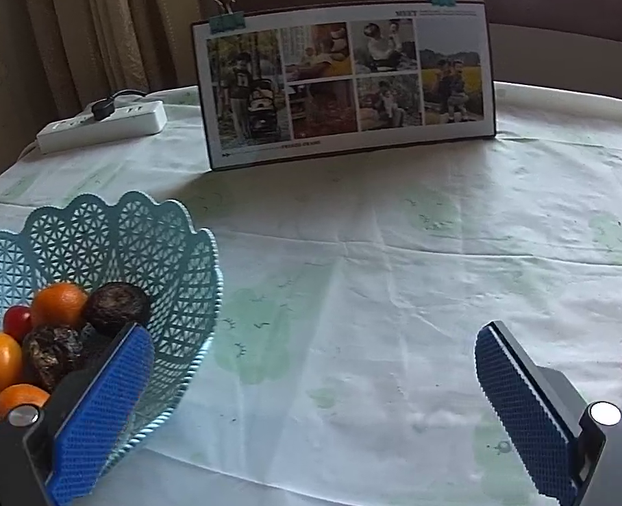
1. How far is the spot at pixel column 495, row 19 from where the picture was taken?
63.5 cm
2. Find out if the spot at pixel column 266, row 189 is farther than 50 cm from the camera
Yes or no?
No
3. What's the z-distance of the spot at pixel column 603, row 459 from the camera?
5.4 cm
